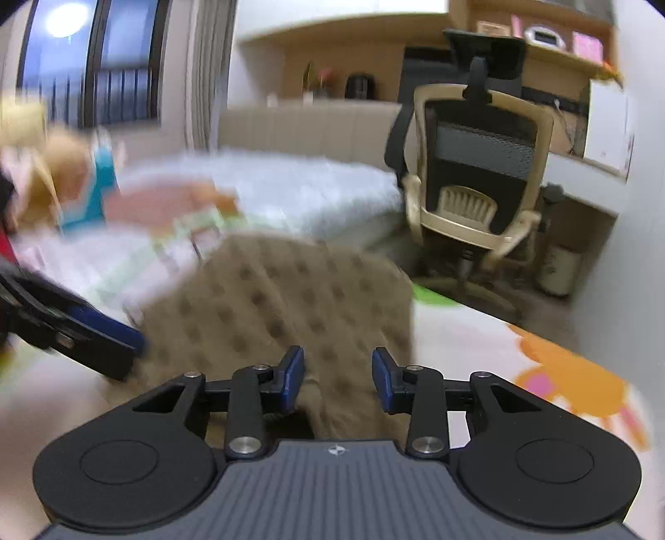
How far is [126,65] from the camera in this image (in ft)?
5.316

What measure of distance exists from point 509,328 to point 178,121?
2.877 m

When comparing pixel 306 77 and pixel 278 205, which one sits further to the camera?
pixel 306 77

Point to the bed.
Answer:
(291,187)

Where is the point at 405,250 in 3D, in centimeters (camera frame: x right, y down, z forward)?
(27.5, -12.9, 123.5)

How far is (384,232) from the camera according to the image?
104.5 cm

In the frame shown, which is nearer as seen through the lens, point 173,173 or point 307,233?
point 307,233

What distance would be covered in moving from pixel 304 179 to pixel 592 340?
1285 mm

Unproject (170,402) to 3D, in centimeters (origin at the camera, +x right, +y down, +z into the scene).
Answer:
(-4.9, 3.5, 7.7)

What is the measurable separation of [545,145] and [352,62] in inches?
60.84

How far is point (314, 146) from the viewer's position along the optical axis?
4.887 feet

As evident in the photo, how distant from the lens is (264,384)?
0.098 metres

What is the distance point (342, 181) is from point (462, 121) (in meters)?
0.454

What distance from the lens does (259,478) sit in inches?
1.75

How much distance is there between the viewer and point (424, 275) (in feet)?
4.402

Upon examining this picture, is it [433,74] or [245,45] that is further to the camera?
[245,45]

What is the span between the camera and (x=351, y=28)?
4.418 feet

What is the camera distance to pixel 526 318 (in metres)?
1.276
